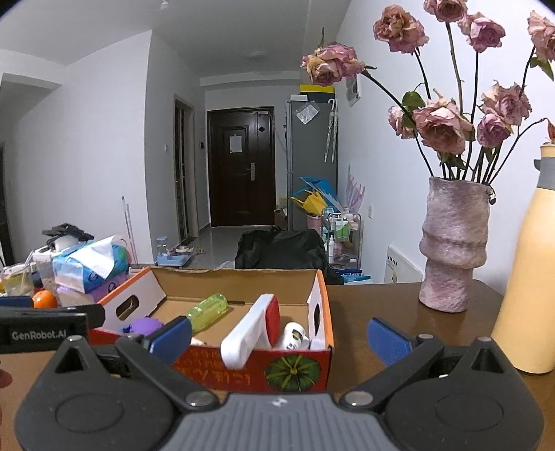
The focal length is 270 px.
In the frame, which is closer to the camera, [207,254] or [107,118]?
[107,118]

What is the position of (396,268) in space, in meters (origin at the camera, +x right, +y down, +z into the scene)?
(0.608, 0.208, 1.275)

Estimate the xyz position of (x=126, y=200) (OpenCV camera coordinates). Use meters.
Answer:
(-1.595, -0.298, 2.548)

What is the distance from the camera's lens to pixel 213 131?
4552mm

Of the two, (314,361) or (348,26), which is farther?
(348,26)

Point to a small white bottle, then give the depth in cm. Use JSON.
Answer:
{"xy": [293, 336], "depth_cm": 32.2}

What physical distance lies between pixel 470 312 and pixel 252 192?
14.754 ft

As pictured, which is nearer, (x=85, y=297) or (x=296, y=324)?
(x=296, y=324)

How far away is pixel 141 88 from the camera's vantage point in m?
2.33

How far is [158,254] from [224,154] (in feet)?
8.09

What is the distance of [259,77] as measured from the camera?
4.13 metres

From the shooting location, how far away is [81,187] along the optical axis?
2.49 meters

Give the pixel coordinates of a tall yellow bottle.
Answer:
[535,262]

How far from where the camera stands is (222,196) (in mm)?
4778

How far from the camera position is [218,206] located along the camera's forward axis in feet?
15.78

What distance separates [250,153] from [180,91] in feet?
5.55

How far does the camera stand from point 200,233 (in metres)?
4.38

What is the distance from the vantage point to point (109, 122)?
7.813ft

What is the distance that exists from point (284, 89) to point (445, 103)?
15.309ft

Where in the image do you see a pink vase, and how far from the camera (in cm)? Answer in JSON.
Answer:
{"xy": [455, 247], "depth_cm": 38.6}
